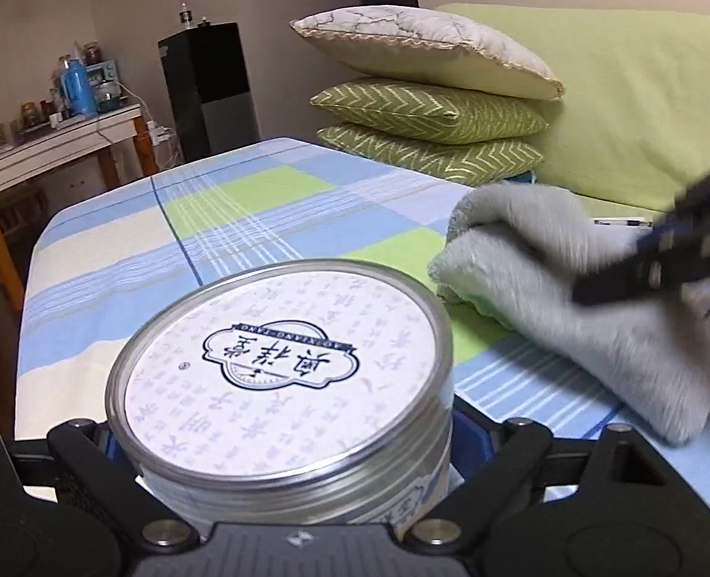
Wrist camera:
1. Distance of point [389, 98] from the lens (centimetres)?
approx. 81.7 cm
2. Depth reading at the black cabinet near [210, 86] (centimetres)?
approx. 197.1 cm
3. Work out how far the wooden side table near [56, 154] is from the camera's viewpoint. (Unit: centimetres)
approx. 177.4 cm
4. What is the true 3D distance from the wooden side table near [56, 154] to the green sofa near [671, 92] (centimetres)?
approx. 235.5 cm
5. Along the viewing direction, how far away is the green sofa near [671, 92] (centimetres)?
approx. 79.3 cm
